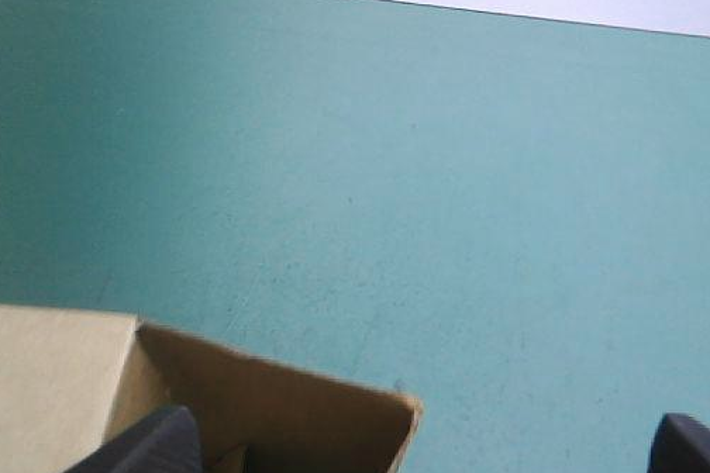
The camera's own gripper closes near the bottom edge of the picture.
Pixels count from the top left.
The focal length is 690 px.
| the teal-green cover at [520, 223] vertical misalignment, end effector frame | 0.07m down. |
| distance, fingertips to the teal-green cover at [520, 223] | 0.41m. |
